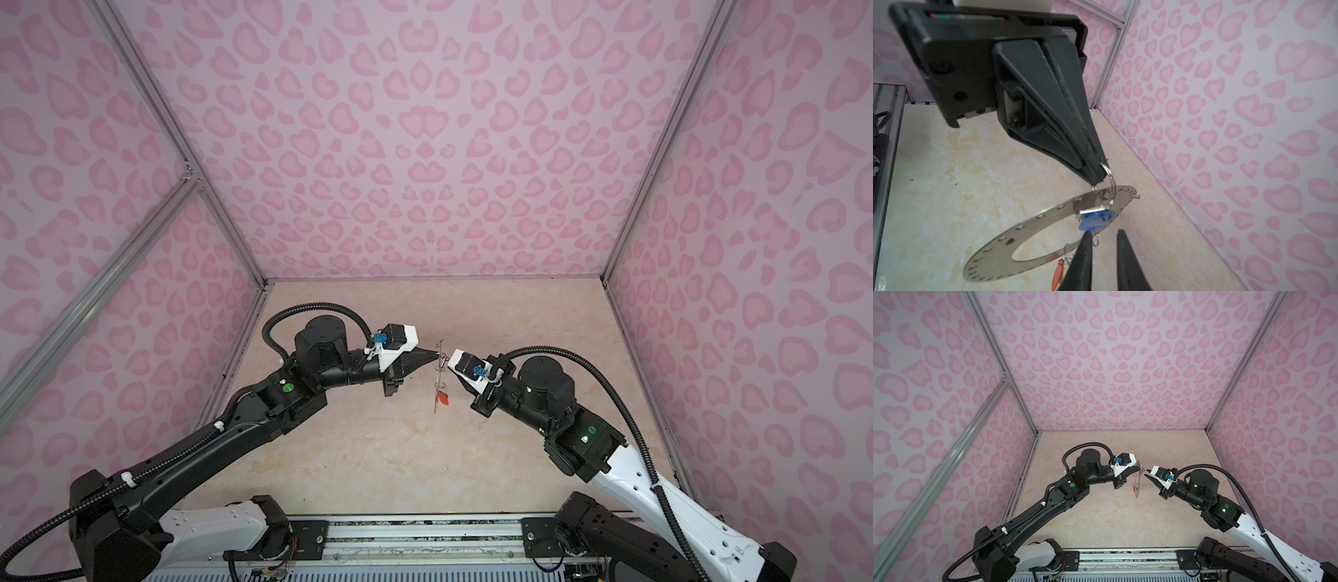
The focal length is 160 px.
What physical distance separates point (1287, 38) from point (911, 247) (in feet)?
2.944

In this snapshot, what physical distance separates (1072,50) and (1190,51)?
62.1 cm

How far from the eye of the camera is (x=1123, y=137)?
0.830 metres

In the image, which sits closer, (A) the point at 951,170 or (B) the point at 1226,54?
(A) the point at 951,170

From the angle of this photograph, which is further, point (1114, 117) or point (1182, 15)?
point (1114, 117)

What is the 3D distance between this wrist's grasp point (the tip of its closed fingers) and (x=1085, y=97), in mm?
78

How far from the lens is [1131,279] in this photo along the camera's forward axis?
0.061 m

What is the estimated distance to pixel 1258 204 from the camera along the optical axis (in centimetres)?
46.7

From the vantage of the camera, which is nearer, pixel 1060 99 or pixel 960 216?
pixel 1060 99

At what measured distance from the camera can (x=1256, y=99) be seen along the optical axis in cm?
45.4

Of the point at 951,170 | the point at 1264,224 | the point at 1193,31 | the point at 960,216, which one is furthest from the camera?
the point at 1193,31

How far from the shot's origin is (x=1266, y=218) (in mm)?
456

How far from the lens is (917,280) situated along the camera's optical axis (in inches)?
10.08

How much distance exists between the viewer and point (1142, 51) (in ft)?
2.324

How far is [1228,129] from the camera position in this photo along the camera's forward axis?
1.656ft

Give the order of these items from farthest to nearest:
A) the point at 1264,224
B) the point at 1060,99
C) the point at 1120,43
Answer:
the point at 1120,43 → the point at 1264,224 → the point at 1060,99

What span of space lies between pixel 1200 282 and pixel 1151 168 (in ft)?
1.251

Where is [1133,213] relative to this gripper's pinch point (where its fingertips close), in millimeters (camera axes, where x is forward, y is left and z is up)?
(415, -94, -147)

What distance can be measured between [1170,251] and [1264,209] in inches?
11.35

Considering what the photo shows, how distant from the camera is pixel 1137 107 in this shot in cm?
75.1

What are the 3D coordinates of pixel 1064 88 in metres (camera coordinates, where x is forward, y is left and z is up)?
(0.091, 0.022, 0.030)

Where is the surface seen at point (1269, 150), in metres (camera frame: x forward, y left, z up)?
(0.443, -0.450, -0.011)

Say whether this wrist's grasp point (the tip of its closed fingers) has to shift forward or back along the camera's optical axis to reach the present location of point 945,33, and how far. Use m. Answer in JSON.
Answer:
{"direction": "back", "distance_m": 0.028}

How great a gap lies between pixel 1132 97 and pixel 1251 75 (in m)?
0.422

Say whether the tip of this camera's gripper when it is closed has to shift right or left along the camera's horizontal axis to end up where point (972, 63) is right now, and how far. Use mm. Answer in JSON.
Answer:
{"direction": "left", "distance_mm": 62}

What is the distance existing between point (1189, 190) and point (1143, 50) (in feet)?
1.864

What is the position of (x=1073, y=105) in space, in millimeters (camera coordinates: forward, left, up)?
(92, 17, 21)
